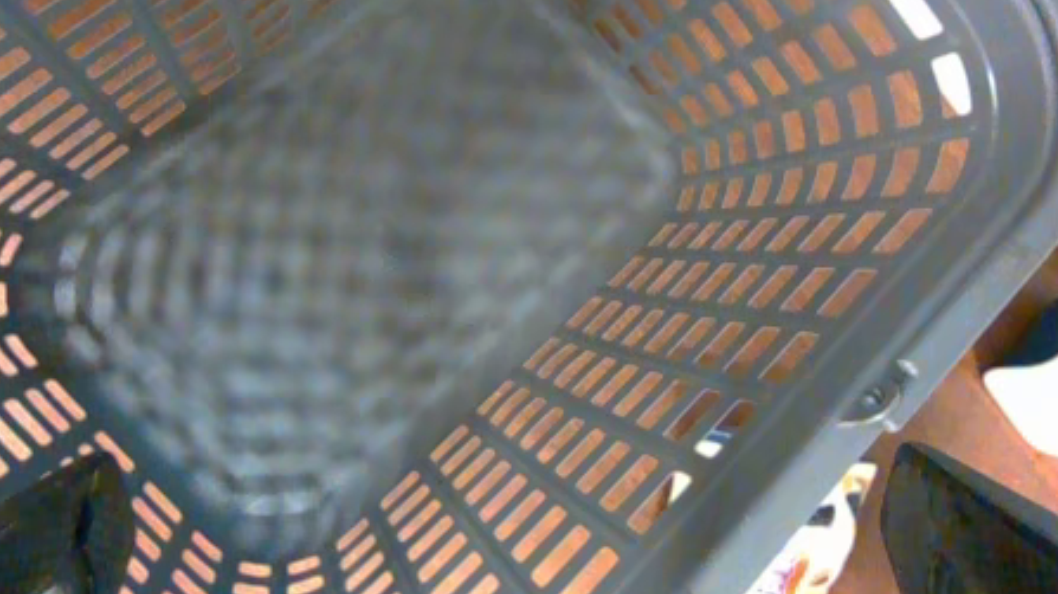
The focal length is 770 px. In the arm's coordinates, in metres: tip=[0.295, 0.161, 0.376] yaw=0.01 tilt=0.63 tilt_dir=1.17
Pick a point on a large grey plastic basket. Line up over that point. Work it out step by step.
Large grey plastic basket: pixel (398, 155)
Spot straight below the gripper: (334, 345)
Gap right in the picture ≈ 0.033 m
Gap up in the picture ≈ 0.113 m
Picture right, in the arm's axes = (cos(yaw), sin(yaw)) = (cos(0.01), sin(0.01)) = (1.000, 0.010)
Picture up, in the arm's axes = (-sin(yaw), cos(yaw)) = (-0.010, 1.000)
Move = gap right × picture right + gap up × picture up = 0.033 × (1.000, 0.010) + 0.113 × (-0.010, 1.000) = (0.032, 0.113) m
Target = tip + move = (0.295, 0.161) + (0.032, 0.113) = (0.327, 0.274) m
Length of the move = √(0.032² + 0.113²) = 0.117 m
Already lined up (within 0.02 m)? 0.117 ≥ 0.02, so no
